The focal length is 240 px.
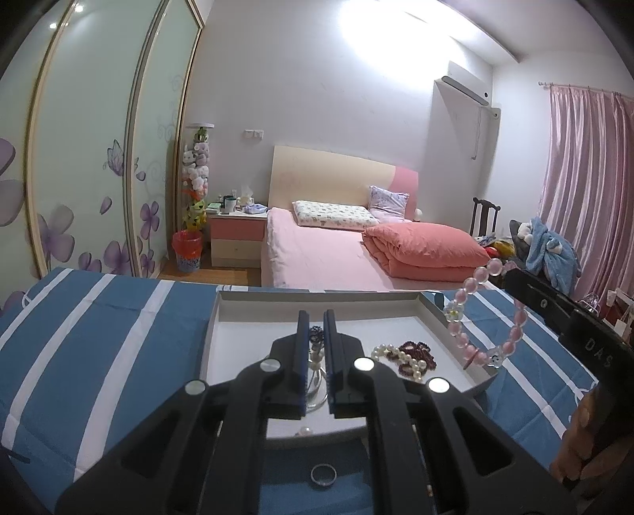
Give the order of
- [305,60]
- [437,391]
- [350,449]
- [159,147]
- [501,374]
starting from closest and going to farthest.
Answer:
[437,391]
[350,449]
[501,374]
[159,147]
[305,60]

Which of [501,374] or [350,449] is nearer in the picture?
[350,449]

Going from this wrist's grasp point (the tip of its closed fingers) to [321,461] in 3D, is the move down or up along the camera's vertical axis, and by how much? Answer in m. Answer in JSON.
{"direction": "down", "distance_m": 0.136}

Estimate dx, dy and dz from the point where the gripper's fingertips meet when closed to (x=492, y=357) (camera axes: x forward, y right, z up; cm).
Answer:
(1.7, 14.4, -4.6)

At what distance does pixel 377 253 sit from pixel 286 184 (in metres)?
1.09

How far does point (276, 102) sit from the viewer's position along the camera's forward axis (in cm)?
182.2

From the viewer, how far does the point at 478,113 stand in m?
2.18

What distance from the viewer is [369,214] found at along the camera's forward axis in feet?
6.84

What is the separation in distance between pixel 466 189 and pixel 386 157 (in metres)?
1.25

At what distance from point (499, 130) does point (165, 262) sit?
4.05 m

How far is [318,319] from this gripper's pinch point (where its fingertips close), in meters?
0.22

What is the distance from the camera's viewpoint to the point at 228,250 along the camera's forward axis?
1.92 meters

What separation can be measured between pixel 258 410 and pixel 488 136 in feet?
11.86

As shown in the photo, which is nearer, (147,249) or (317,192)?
(147,249)

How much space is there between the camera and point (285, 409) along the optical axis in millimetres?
64

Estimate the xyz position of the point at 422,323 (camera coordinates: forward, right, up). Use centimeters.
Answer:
(36.5, 17.6, -10.7)

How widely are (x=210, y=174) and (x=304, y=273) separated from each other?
4.769ft

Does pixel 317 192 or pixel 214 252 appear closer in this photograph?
pixel 214 252

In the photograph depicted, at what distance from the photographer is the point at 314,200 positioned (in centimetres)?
217.7

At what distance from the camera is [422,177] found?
7.824ft

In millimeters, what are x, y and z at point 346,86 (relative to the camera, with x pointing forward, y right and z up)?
(1867, 290, 1616)

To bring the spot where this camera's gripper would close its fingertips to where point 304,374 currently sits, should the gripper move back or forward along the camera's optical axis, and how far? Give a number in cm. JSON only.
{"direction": "back", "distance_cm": 5.5}

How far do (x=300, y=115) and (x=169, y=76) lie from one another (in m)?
1.21

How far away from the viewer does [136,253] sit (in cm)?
125.0

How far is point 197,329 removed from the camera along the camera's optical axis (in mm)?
280

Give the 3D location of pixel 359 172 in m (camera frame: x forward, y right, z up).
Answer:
(2.168, 0.405, 0.812)

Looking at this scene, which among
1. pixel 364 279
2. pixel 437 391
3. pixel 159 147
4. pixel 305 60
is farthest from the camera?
pixel 305 60
